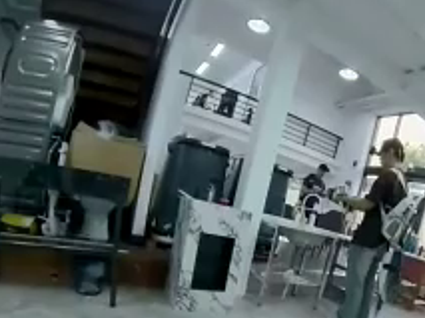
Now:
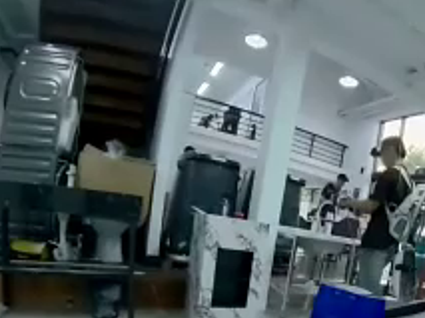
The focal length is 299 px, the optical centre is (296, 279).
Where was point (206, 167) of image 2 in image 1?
[196, 151]
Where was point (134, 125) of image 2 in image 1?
[129, 103]
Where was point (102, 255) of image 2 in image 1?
[89, 231]
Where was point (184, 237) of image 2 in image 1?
[169, 218]
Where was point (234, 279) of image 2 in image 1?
[215, 263]
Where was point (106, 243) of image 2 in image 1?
[93, 220]
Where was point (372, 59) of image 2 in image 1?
[368, 56]
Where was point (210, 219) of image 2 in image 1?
[195, 203]
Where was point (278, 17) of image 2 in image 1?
[278, 8]
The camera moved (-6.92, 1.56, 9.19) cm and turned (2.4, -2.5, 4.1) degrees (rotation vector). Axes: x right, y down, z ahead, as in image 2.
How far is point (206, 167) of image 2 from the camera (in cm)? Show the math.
In image 1: (196, 151)
Lens distortion: too large to triangulate
Depth by eye ~ 255.6 cm
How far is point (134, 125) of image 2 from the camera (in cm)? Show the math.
In image 1: (129, 103)
Lens distortion: too large to triangulate
Depth by eye ~ 332.4 cm
